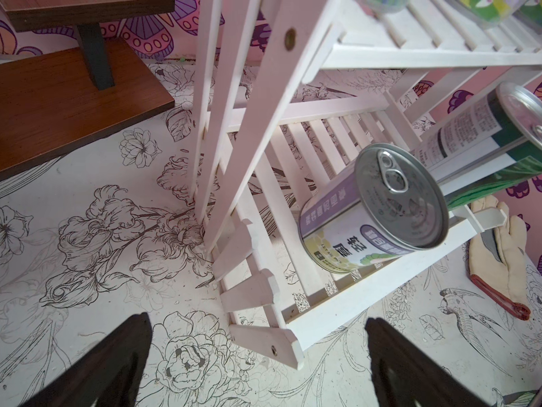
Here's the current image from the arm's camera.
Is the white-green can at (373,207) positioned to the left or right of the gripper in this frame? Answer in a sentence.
Measured against the claw, the white-green can at (373,207) lies right.
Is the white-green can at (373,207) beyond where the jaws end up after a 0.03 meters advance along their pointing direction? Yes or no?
yes
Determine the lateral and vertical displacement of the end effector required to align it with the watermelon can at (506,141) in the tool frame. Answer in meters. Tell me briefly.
You'd move 0.185 meters to the right and 0.047 meters up.
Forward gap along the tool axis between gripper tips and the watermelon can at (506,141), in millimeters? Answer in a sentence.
Moving straight along its axis, the tool tip reaches the level of the watermelon can at (506,141) after 107 millimeters.
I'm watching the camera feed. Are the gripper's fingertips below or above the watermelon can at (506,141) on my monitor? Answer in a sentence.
The gripper's fingertips appear below the watermelon can at (506,141) in the image.
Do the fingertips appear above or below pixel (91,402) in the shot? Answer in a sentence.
In the shot, the fingertips are above pixel (91,402).
